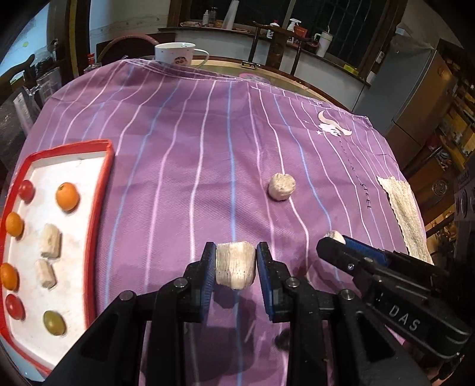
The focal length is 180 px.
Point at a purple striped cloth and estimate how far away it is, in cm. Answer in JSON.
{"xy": [202, 142], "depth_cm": 25.6}
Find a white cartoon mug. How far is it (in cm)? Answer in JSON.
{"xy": [175, 53], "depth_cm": 30.0}
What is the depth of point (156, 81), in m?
0.34
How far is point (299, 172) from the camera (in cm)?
26.7
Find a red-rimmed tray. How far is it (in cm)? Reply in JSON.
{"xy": [83, 164], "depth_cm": 19.4}
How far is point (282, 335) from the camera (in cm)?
13.9
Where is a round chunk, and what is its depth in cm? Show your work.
Position in the image: (281, 188)
Opposite edges: (268, 185), (295, 189)
Size in pixels = √((295 - 268)² + (189 - 185)²) = 27 px
Real size ≈ 3.3 cm
Depth = focal length × real size / size in pixels = 180 × 3.3 / 27 = 22.0 cm
